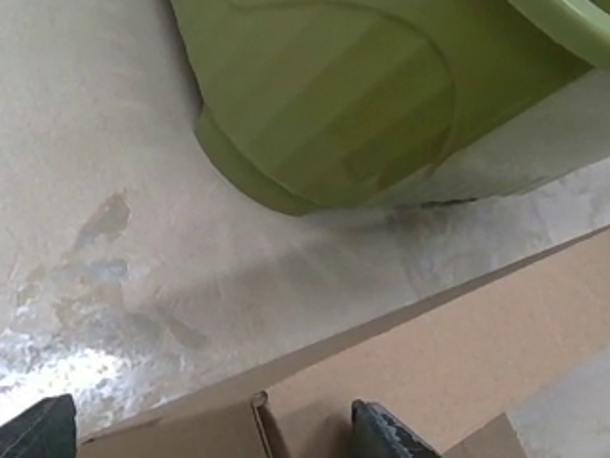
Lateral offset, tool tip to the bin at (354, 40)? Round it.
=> right 4cm
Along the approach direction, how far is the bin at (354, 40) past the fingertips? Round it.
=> 15cm
